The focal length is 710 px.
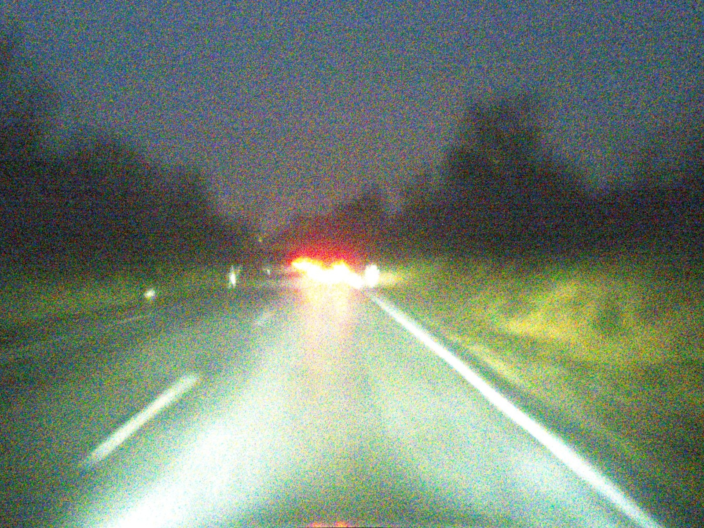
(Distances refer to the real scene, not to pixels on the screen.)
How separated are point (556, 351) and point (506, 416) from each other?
22.3 ft

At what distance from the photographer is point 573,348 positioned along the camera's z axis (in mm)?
13118

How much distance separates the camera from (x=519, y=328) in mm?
16855

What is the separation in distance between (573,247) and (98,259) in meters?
21.6

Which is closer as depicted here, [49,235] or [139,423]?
[139,423]

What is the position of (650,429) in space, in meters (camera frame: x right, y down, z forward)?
(2.85, 1.50, 6.81)

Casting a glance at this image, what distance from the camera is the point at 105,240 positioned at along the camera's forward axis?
34166 millimetres

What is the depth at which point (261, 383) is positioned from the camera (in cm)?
884

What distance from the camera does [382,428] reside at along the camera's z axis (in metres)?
6.66

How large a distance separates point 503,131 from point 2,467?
32.8m

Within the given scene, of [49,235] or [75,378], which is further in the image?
[49,235]

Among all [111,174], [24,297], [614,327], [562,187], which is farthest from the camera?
[111,174]

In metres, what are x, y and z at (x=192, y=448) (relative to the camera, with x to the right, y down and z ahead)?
(-1.31, 1.45, 5.84)

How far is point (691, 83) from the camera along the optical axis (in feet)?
49.1

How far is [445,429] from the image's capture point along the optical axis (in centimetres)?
642

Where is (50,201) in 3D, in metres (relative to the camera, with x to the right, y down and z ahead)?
(-12.01, -2.38, 28.19)

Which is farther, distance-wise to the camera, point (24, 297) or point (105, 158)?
point (105, 158)

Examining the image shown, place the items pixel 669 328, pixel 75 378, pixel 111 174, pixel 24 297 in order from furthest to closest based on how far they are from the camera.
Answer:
pixel 111 174 > pixel 24 297 > pixel 669 328 > pixel 75 378

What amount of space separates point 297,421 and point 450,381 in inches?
116

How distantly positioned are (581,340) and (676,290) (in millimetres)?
2107

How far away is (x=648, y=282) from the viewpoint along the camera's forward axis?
51.6 ft

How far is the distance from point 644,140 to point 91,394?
1943 cm

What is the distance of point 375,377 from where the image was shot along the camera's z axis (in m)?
9.37
